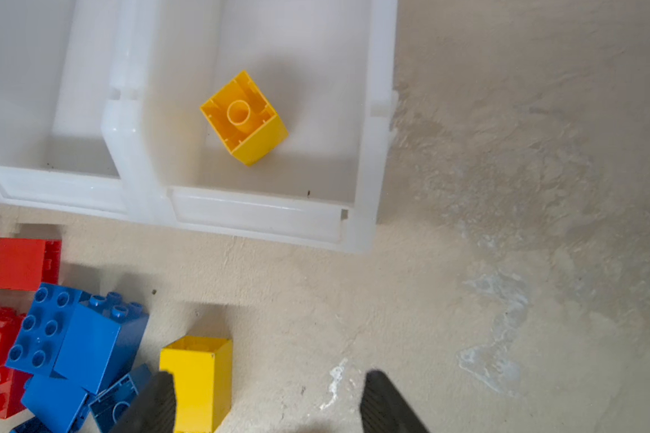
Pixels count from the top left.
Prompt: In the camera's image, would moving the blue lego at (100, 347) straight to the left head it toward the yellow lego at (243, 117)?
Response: no

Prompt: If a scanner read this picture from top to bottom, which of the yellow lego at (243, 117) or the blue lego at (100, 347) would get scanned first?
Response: the yellow lego

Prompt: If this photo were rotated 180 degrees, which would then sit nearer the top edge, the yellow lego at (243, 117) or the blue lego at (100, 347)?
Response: the blue lego

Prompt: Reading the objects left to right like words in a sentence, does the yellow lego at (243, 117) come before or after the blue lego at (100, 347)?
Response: after

